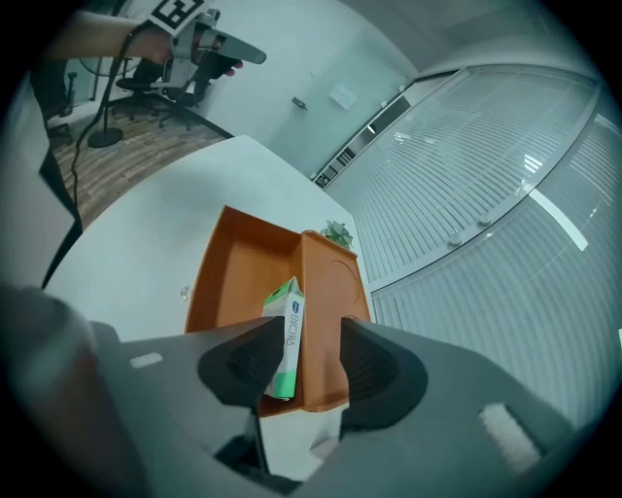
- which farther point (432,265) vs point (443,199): Point (443,199).
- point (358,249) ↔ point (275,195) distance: 36.8 centimetres.
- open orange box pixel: (238,273)
